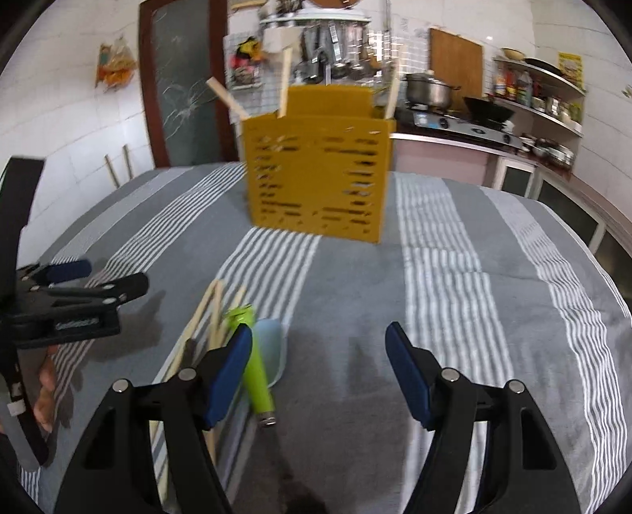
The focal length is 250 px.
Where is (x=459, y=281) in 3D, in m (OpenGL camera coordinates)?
(0.135, -0.023, -0.204)

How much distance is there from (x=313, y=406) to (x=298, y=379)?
2.1cm

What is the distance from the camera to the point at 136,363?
0.14m

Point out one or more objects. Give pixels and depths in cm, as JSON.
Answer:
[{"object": "yellow slotted utensil holder", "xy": [317, 173], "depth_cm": 23.4}, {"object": "gas stove", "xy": [469, 125], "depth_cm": 86.3}, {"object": "pale blue blade", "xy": [273, 350], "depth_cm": 15.9}, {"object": "green-handled utensil", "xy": [255, 366], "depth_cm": 12.8}]

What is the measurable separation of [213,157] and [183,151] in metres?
0.24

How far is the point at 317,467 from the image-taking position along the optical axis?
9.8 centimetres

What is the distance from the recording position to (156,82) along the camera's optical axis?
3.407 ft

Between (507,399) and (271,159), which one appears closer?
(507,399)

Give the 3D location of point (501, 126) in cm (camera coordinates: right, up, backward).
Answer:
(101.7, 71.8, -92.4)

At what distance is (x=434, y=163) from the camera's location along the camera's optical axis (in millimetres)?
969

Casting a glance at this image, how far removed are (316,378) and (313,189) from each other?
177 millimetres

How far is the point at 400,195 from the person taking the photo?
35.1 centimetres

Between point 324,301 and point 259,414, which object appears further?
point 324,301

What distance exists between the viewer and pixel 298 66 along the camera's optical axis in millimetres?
1065

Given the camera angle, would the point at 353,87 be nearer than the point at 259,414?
No

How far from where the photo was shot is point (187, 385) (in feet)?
0.21

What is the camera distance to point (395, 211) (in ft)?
1.03

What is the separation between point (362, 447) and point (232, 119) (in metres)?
1.59
